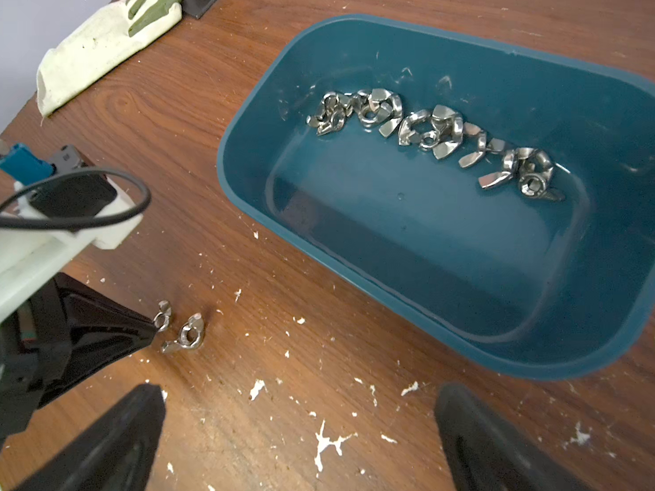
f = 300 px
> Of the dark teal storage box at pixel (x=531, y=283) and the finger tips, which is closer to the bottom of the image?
The finger tips.
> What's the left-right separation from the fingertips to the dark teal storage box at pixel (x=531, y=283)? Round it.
Right 16 centimeters.
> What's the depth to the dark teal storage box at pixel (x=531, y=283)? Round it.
About 19 centimeters.
